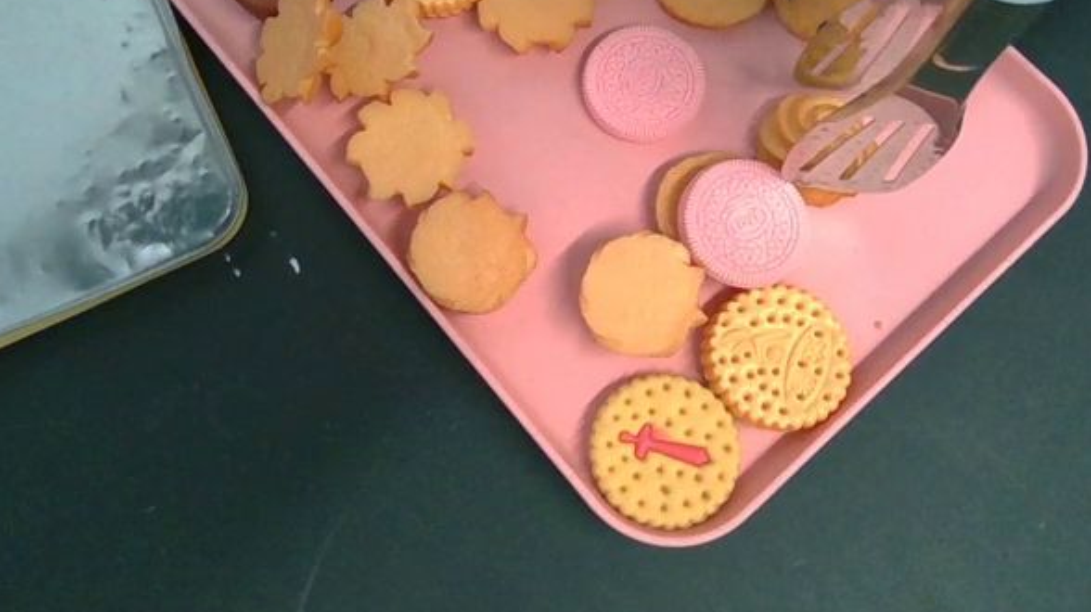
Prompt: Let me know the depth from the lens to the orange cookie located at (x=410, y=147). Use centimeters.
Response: Approximately 27.7 centimeters.

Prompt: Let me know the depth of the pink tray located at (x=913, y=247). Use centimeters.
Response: Approximately 27.9 centimeters.

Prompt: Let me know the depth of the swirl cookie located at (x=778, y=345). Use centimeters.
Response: Approximately 26.1 centimeters.

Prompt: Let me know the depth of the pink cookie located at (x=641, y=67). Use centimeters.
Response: Approximately 29.1 centimeters.

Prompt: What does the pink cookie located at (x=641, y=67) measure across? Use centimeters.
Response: roughly 4.4 centimeters

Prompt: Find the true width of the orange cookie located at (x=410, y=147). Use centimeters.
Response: Just about 3.7 centimeters.

